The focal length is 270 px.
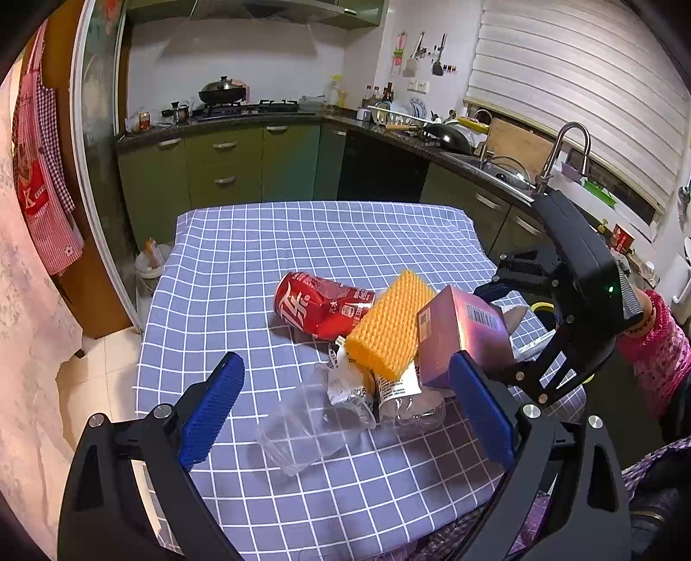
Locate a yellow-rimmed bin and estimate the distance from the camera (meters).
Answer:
[542,307], 0.510 meters

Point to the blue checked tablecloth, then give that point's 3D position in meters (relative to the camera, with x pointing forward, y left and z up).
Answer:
(259, 242), at (0.439, 0.143, 0.072)

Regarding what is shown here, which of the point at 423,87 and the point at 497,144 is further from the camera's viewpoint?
the point at 423,87

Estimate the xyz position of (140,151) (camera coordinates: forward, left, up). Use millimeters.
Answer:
(954, 1061, 698)

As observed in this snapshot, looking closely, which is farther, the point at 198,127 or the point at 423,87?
the point at 423,87

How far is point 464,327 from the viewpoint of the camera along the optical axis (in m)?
0.196

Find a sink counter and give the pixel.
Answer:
(471, 164)

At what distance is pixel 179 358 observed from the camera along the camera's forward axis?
9.92 inches

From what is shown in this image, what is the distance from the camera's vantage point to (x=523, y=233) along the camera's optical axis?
0.781 m

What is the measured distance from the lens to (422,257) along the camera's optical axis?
0.479 metres

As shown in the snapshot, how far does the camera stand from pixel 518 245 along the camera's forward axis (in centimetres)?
81.3

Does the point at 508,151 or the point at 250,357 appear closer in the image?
the point at 250,357

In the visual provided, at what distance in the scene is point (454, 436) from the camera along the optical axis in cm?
23.4

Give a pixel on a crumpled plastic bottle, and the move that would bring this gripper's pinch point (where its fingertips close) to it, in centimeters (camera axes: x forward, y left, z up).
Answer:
(402, 389), offset (8.5, -5.2, -5.7)

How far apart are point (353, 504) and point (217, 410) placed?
18.4 cm

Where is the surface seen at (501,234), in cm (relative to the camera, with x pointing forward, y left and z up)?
(86.0, -59.5, 18.7)

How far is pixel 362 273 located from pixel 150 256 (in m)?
1.286

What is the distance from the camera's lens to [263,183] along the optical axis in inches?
60.82

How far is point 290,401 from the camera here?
246mm

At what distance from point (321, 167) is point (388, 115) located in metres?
0.568

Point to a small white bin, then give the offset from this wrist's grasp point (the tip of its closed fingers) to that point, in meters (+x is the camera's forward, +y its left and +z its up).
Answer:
[146,270], offset (0.981, 1.024, 0.106)

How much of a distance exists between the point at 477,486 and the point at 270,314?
1.051 feet

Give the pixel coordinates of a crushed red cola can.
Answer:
(320, 304)
